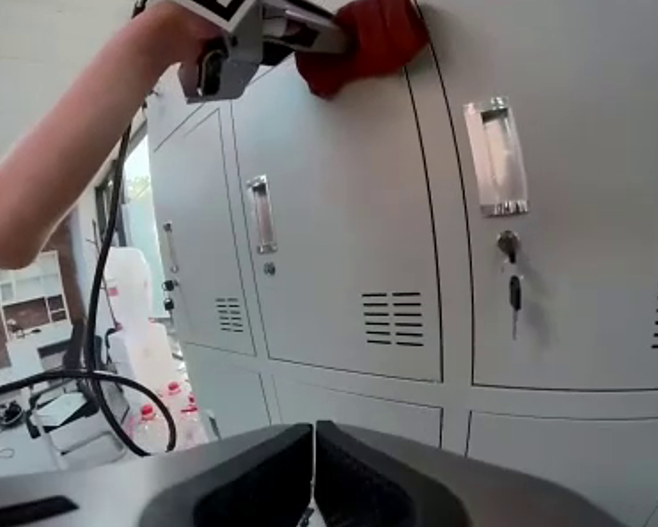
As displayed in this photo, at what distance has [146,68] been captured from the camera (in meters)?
0.180

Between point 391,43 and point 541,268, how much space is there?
0.243 meters

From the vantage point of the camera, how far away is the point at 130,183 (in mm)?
2441

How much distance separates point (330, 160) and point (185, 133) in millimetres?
339

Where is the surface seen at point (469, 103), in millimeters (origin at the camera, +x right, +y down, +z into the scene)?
(128, -148, 216)

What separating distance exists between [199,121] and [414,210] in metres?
0.407

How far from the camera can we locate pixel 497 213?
0.714 feet

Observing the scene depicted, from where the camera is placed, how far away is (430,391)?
0.878 ft

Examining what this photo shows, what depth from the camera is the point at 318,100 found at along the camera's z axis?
298mm

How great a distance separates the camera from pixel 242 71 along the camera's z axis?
22.0 centimetres

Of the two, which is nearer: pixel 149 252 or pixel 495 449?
pixel 495 449

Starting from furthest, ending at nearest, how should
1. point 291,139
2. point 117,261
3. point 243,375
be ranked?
point 117,261 → point 243,375 → point 291,139

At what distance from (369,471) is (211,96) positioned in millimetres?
311

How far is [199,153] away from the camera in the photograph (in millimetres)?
433

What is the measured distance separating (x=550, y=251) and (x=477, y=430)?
19.8 centimetres

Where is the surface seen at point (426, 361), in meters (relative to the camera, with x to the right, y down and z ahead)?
(0.105, 0.102, 0.267)

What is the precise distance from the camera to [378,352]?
11.70 inches

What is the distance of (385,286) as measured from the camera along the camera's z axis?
28.4 cm

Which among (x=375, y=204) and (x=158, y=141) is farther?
(x=158, y=141)

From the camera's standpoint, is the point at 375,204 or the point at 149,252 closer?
the point at 375,204

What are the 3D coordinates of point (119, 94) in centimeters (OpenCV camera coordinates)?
(-17.7, -15.1, 17.7)

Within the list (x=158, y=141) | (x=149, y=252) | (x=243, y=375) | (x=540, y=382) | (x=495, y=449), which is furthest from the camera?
(x=149, y=252)

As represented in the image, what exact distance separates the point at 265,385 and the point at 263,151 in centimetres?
36.7
